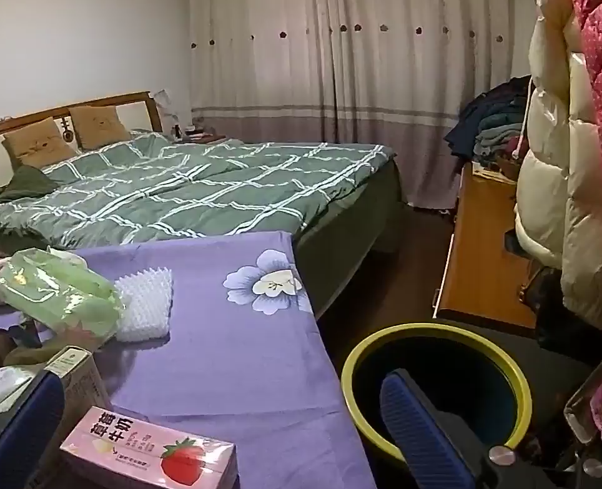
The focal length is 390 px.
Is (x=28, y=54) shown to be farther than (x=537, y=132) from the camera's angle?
Yes

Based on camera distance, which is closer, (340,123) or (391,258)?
(391,258)

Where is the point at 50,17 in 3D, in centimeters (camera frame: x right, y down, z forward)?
(-173.7, -176.9, 204.1)

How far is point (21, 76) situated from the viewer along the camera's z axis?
1961mm

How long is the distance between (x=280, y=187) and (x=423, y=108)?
6.157 feet

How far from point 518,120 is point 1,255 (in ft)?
9.75

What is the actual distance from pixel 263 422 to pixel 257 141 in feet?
11.05

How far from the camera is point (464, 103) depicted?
103.76 inches

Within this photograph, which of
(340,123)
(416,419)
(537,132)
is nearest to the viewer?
(416,419)

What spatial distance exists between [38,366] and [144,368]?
0.11 m

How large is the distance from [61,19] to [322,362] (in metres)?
3.10

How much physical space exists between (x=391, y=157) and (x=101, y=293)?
83.63 inches

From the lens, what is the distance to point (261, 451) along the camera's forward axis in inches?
10.39

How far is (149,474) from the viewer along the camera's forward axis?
0.20 metres

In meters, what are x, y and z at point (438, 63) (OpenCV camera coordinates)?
(1.116, -1.379, 2.608)

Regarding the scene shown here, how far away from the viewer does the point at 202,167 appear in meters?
1.84

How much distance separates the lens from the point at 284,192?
142.8 centimetres

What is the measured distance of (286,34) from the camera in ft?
9.86

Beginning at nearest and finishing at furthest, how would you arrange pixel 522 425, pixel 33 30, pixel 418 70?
pixel 522 425 < pixel 33 30 < pixel 418 70

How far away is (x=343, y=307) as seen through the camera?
184.1cm

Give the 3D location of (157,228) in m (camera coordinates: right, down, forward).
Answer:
(-0.438, -0.053, 1.119)

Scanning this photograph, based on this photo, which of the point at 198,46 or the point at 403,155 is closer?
the point at 403,155

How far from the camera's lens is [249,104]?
132.79 inches
